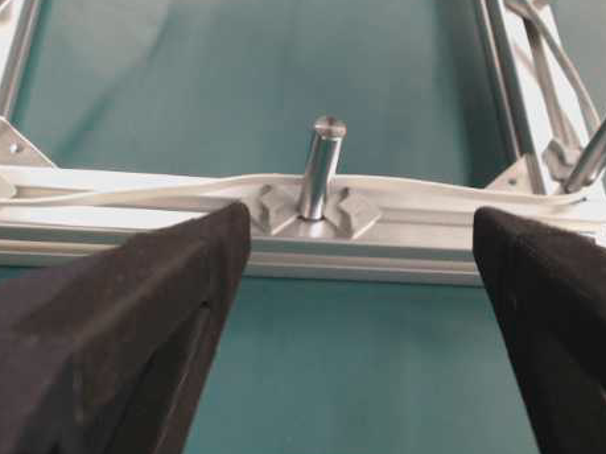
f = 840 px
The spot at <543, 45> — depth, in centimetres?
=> approx. 44.0 centimetres
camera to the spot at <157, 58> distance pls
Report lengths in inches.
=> approx. 17.0 inches
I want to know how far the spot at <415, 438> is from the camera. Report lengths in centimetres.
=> approx. 33.2 centimetres
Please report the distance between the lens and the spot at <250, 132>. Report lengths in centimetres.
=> approx. 41.2 centimetres
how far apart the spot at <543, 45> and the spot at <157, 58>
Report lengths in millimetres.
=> approx. 203 millimetres
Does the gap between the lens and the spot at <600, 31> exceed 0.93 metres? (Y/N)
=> N
